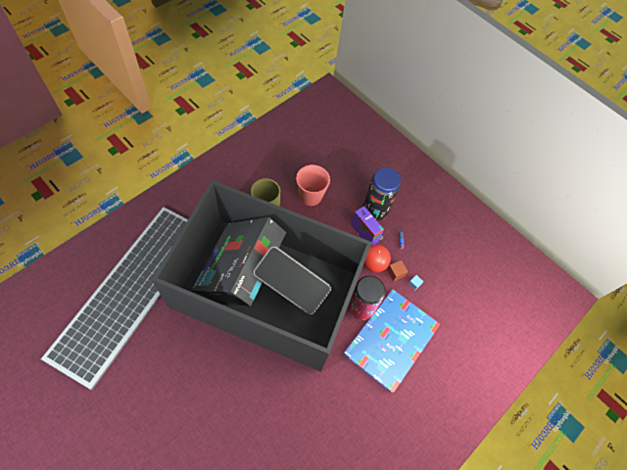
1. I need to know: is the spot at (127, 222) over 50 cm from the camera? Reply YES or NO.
YES
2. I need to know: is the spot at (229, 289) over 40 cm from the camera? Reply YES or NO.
YES
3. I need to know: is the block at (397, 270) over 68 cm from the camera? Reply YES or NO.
YES
